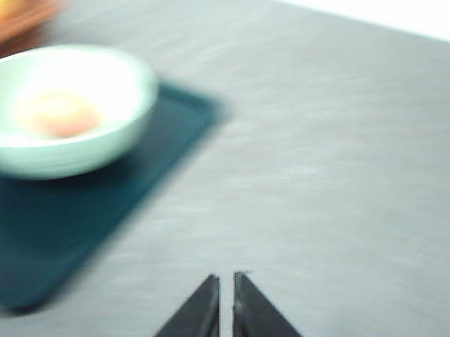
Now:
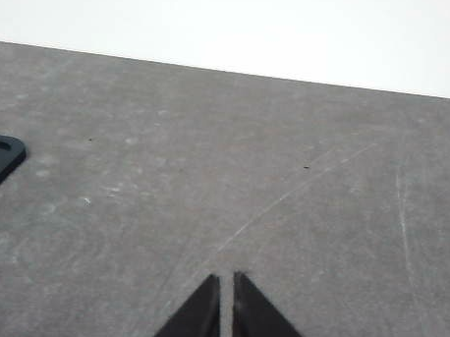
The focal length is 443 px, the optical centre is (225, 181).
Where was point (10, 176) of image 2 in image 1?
[205, 138]
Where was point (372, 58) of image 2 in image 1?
out of view
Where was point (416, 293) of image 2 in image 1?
out of view
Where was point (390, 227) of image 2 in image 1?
out of view
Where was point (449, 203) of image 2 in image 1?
out of view
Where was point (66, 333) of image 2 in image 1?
hidden
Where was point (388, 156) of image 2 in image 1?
out of view
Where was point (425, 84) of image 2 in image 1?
out of view
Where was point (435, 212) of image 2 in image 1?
out of view
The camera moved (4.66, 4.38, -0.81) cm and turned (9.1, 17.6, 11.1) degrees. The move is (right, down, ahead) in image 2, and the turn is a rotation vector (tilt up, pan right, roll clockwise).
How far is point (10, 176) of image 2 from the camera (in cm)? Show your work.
Same point in image 1: (205, 138)
Lens distortion: small
With the camera's turn undone = (205, 138) rotated by (-9.1, -17.6, -11.1) degrees = (61, 227)
Disparity in x = 61 - 10 = 51 px
Pixels from centre = 61 - 225 = -164 px
Depth = (focal length × move right - pixels from centre × move ahead) / disparity = (443 × 4.66 - (-164) × (-0.81)) / 51 = (2064.38 - 132.84) / 51 = 1931.54 / 51 = 37.9 cm
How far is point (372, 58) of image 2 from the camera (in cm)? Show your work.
Same point in image 1: out of view, so can't triangulate
Depth ≈ 67.8 cm
